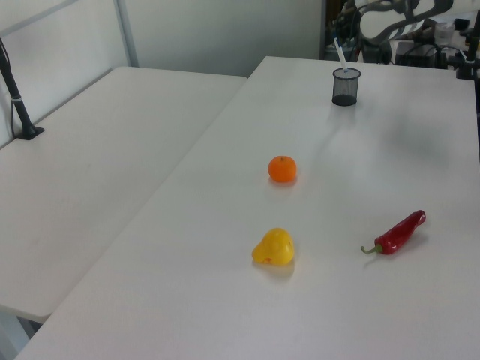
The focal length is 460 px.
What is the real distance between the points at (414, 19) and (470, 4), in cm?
11.9
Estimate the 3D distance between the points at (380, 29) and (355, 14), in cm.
19.9
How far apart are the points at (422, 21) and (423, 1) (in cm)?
17.0
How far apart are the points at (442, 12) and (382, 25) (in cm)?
14.6
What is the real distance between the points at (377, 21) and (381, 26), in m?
0.02
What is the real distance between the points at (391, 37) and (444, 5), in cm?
17.6
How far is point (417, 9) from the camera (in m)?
1.04
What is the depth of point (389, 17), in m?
1.10
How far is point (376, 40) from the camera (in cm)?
116.6
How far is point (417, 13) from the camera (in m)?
1.05
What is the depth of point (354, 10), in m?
1.30
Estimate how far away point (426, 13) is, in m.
1.03
